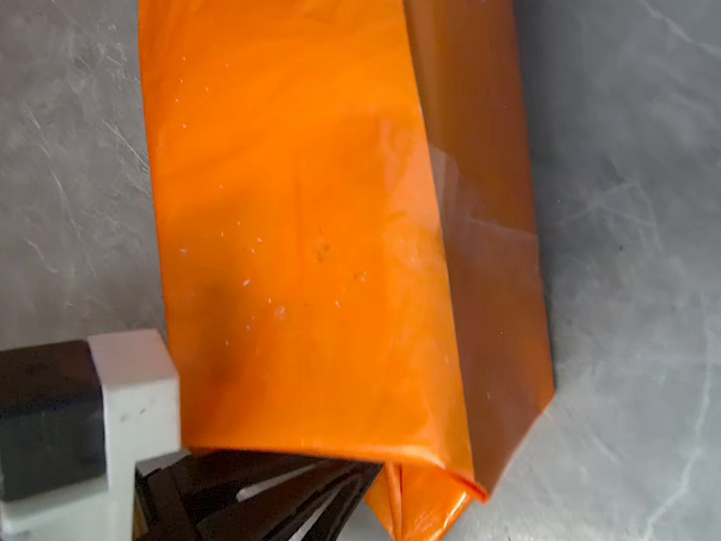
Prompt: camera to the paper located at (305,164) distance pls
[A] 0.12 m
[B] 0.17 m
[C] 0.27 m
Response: [B] 0.17 m

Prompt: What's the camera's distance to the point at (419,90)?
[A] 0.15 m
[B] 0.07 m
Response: [A] 0.15 m

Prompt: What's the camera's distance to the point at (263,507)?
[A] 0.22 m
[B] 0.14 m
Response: [A] 0.22 m

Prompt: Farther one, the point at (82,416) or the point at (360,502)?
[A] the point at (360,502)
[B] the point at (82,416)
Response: [A] the point at (360,502)

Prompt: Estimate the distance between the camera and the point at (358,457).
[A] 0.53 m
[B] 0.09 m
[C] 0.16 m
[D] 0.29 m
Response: [C] 0.16 m

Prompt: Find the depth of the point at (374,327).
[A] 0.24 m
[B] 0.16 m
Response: [B] 0.16 m

